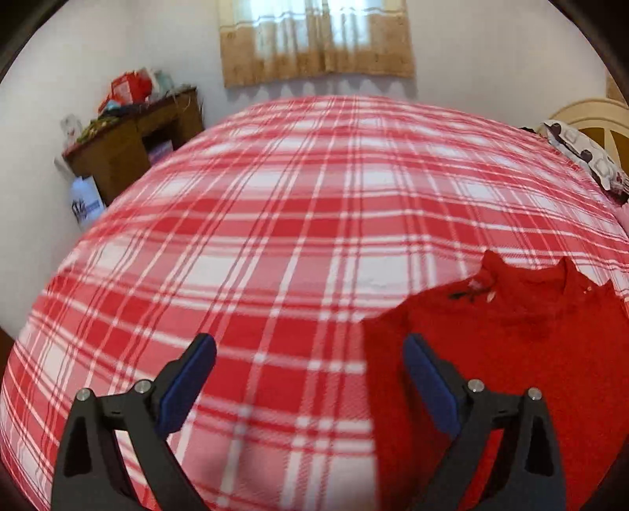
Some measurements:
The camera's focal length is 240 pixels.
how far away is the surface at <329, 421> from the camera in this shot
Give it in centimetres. 13 cm
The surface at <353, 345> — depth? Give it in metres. 0.16 m
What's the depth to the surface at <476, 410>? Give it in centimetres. 5 cm
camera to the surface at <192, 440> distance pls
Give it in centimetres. 12 cm
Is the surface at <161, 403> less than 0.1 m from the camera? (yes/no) Yes
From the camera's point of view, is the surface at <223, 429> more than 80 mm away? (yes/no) Yes
